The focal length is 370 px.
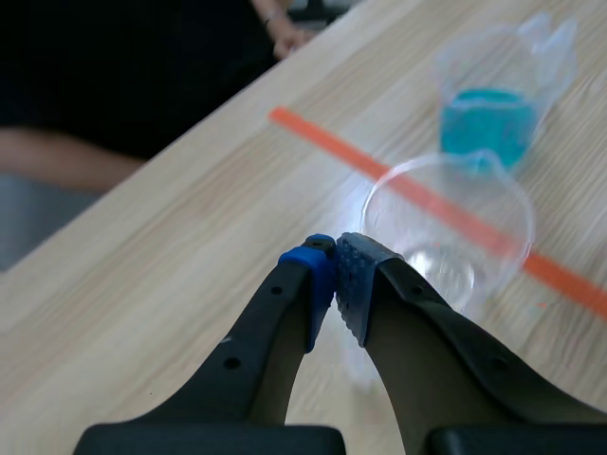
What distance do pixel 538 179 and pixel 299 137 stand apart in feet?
0.75

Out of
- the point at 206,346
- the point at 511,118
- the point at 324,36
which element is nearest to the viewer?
the point at 511,118

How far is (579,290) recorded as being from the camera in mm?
261

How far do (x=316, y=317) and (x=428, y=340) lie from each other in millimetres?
40

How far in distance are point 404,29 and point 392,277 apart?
18.64 inches

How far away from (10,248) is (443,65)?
0.72 m

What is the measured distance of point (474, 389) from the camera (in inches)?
2.44

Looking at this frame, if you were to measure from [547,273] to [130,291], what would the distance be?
34.6cm

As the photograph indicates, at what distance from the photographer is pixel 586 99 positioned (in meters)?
0.35

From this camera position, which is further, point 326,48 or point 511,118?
point 326,48

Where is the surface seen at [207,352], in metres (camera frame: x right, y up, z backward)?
(-0.078, -0.092, -0.294)

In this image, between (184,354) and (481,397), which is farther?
(184,354)

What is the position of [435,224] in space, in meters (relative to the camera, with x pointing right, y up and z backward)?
(0.108, 0.010, -0.312)

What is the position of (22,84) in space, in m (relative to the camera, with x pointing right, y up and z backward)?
(-0.362, 0.193, -0.471)

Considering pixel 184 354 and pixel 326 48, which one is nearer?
pixel 184 354

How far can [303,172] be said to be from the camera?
0.37m

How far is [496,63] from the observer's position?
31.6 centimetres

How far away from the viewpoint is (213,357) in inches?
2.64

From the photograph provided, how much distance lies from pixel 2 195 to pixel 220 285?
54.8 cm

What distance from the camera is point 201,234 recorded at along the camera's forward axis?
0.36m

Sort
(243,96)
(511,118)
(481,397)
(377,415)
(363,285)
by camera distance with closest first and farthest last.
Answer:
(481,397) → (363,285) → (377,415) → (511,118) → (243,96)

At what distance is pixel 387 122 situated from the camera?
387 millimetres

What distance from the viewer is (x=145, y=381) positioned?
0.29 metres
